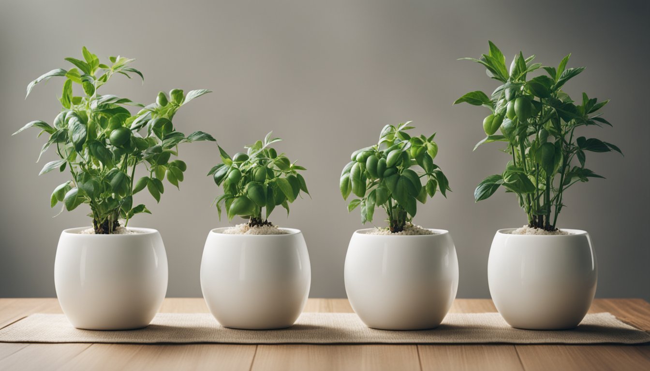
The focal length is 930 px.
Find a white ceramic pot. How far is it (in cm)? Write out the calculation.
Location: (401, 279)
Opposite edges: (345, 278), (457, 279)
Span in the image = √((457 - 345)² + (279 - 278)²) = 112 px
Real span ≈ 13.9 cm
Distance = focal length · real span / span in the image = 930 · 13.9 / 112 = 115.4 cm
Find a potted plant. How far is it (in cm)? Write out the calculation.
Location: (538, 184)
Opposite edges: (532, 57), (546, 328)
Span in the image = √((546 - 532)² + (328 - 57)²) = 271 px
Real span ≈ 33.9 cm
Distance = focal length · real span / span in the image = 930 · 33.9 / 271 = 116.3 cm
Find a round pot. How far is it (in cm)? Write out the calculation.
Location: (110, 278)
Opposite edges: (54, 280), (166, 276)
Span in the image = √((166 - 54)² + (280 - 276)²) = 112 px
Real span ≈ 13.9 cm
Distance = focal length · real span / span in the image = 930 · 13.9 / 112 = 115.4 cm
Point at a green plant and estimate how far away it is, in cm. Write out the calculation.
Location: (111, 142)
Opposite edges: (84, 49), (130, 216)
Span in the image = √((130 - 84)² + (216 - 49)²) = 173 px
Real span ≈ 21.8 cm
Distance = focal length · real span / span in the image = 930 · 21.8 / 173 = 117.2 cm
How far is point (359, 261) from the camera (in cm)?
116.6
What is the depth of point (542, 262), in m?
1.147
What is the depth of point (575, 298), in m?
1.151
